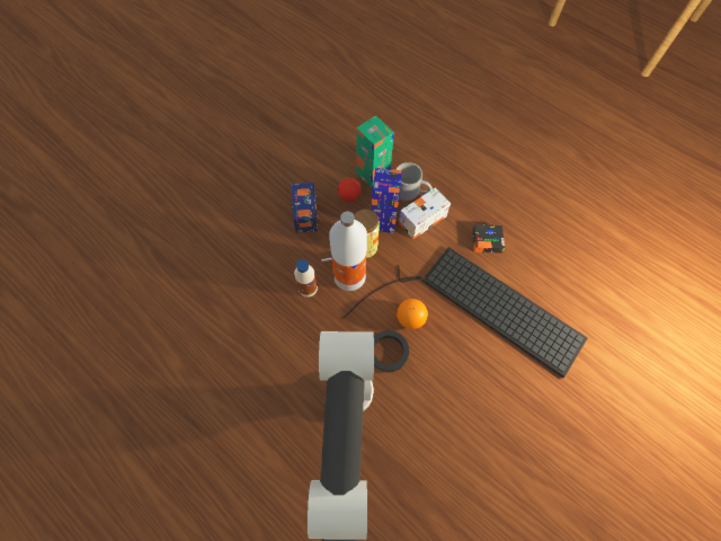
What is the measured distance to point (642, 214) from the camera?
1.41m

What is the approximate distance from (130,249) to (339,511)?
968 mm

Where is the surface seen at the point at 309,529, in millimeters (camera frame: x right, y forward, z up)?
(-81, 754, -411)

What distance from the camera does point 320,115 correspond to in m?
1.57

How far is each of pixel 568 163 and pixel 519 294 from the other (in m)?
0.50

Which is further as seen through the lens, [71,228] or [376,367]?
[71,228]

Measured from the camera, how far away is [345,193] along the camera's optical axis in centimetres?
137.4

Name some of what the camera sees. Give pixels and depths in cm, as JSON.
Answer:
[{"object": "box", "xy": [373, 149], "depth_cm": 128.1}]

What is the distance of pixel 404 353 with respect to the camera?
1.20 meters

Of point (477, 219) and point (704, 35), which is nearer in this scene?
point (477, 219)

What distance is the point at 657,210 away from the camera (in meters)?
1.42

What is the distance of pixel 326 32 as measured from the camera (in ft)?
5.70

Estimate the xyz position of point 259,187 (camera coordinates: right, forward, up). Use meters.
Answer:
(-0.307, 1.444, 0.252)

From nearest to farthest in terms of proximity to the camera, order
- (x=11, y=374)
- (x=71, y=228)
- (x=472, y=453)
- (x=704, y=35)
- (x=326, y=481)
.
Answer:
(x=326, y=481)
(x=472, y=453)
(x=11, y=374)
(x=71, y=228)
(x=704, y=35)

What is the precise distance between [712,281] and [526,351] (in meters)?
0.59

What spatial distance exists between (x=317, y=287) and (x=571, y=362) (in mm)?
687

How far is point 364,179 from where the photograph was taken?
144.9cm

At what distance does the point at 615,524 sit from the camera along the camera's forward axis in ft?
3.48
